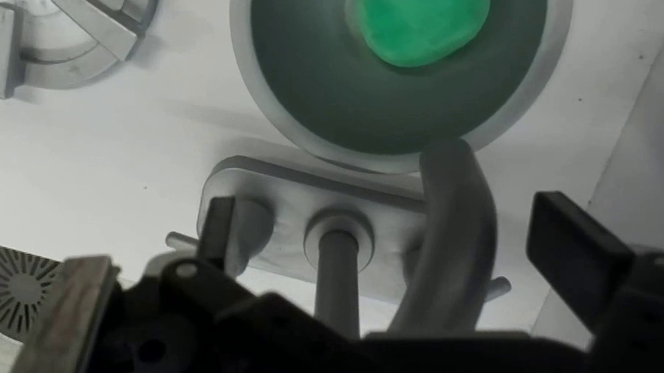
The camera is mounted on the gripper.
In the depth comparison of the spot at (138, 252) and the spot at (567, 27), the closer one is the spot at (567, 27).
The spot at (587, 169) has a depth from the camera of thirty-three centimetres.
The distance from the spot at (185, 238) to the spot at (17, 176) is eleven centimetres.
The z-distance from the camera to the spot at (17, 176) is thirty-two centimetres.
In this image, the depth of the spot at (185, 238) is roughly thirty-three centimetres.
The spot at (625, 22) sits thirty centimetres from the camera.
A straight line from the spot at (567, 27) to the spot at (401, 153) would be eleven centimetres long.
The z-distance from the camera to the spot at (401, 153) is thirty centimetres.
